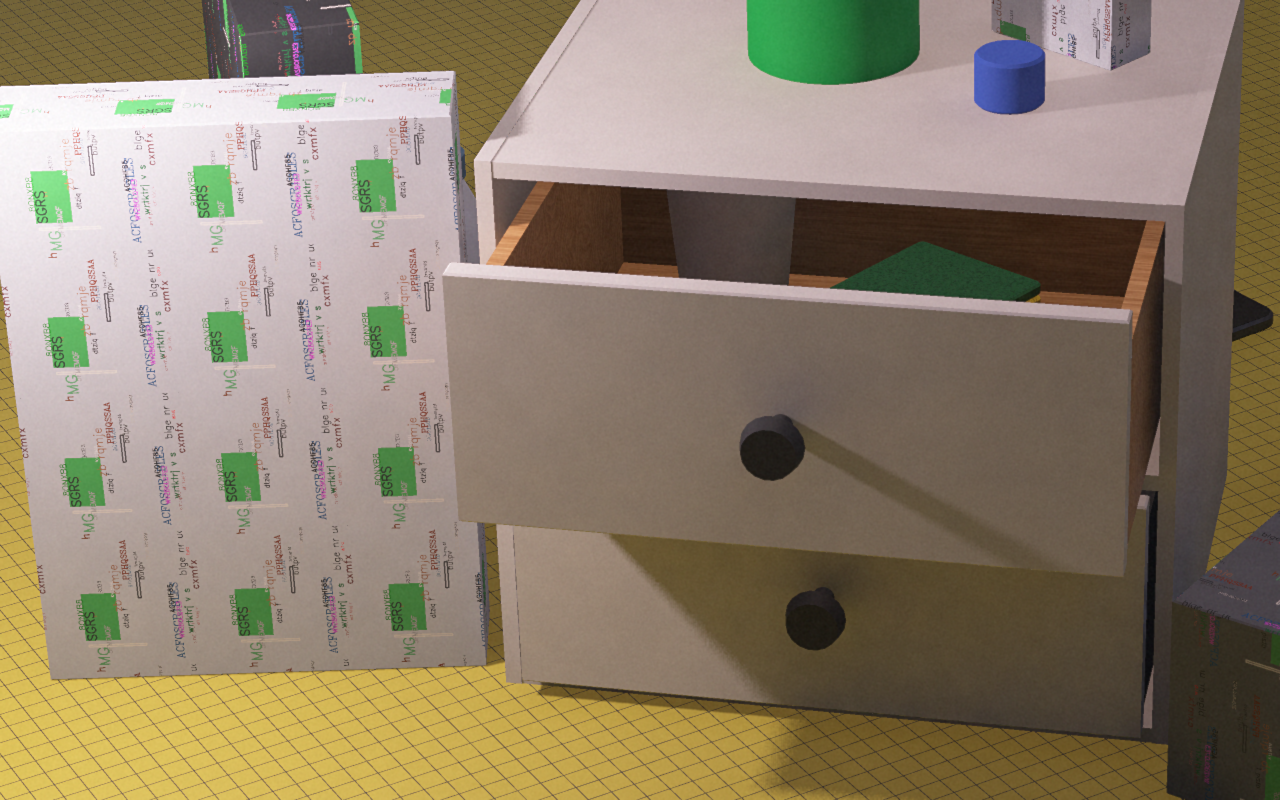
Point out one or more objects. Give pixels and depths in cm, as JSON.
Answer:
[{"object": "cylinder", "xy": [1009, 77], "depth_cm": 173.5}]

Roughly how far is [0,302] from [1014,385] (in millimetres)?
822

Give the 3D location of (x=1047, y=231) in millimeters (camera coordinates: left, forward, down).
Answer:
(-195, 1861, -81)

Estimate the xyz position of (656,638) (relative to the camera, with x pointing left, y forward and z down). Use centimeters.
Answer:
(-0.8, 180.0, 11.0)

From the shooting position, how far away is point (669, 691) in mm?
1812

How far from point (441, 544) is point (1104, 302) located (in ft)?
1.11

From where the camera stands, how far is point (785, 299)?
1610mm

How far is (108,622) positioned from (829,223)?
1.298 ft

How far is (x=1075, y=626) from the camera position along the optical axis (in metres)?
1.75

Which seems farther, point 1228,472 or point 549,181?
point 1228,472

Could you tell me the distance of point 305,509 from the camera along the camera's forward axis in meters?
1.82

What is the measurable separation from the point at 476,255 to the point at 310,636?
0.949 ft

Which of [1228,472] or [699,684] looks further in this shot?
[1228,472]

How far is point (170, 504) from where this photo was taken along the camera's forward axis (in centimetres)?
181.8

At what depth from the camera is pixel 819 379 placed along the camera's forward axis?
1624mm

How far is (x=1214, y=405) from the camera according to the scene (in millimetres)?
1888

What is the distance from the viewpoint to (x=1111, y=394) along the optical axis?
1.59 metres

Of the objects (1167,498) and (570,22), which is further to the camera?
(570,22)
